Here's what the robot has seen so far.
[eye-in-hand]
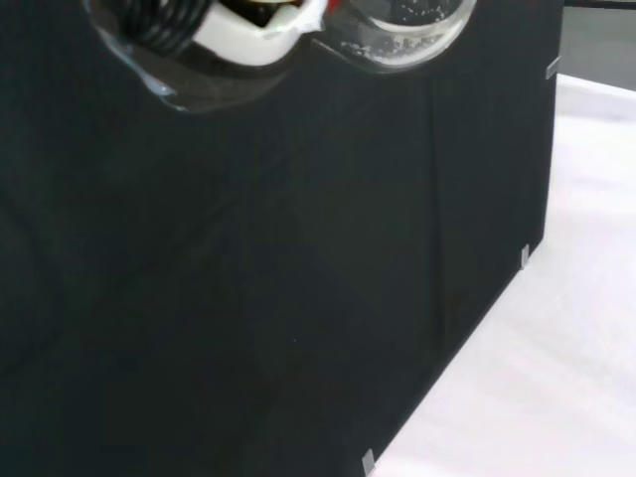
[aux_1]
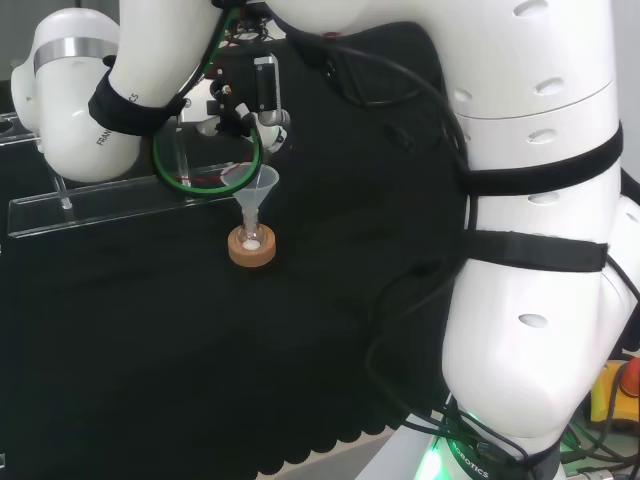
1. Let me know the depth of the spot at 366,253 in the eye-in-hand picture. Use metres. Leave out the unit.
0.625
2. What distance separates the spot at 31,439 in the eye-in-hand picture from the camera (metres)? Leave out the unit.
0.378
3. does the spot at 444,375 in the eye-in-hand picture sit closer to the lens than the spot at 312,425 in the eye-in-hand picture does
no
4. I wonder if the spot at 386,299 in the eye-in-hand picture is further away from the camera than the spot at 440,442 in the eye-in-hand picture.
no
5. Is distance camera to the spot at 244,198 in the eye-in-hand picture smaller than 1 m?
yes
